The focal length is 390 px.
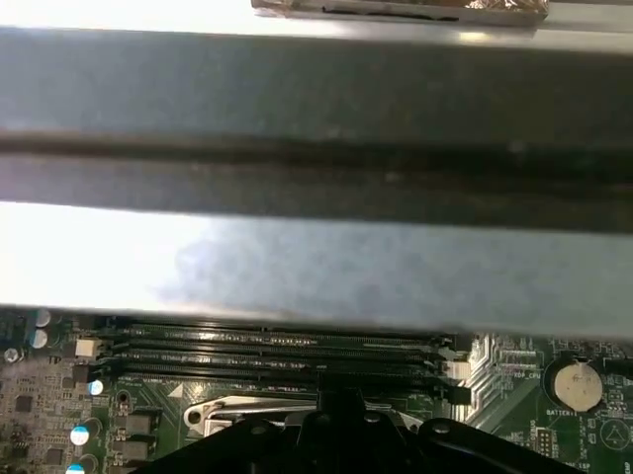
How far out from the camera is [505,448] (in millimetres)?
96

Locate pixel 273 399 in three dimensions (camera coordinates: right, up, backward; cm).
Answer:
(-1.7, -6.7, -16.7)

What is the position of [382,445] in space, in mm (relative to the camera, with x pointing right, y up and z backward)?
(18, -53, -101)

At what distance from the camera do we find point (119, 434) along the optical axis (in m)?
0.166

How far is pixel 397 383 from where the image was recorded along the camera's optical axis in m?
0.166

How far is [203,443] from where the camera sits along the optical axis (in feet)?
0.314

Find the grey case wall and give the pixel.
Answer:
(316, 268)

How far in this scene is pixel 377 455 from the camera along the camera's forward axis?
0.097 metres

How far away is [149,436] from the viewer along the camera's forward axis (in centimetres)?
16.4

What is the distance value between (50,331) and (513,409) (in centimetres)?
20.2

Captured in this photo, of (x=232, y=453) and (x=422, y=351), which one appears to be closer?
(x=232, y=453)

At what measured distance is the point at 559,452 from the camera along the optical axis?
16.4cm

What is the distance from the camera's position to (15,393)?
169 millimetres

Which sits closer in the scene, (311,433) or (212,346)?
(311,433)

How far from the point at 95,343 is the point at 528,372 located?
0.181m

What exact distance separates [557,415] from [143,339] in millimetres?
180

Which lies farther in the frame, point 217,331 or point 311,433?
point 217,331

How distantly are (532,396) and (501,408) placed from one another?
0.56 inches
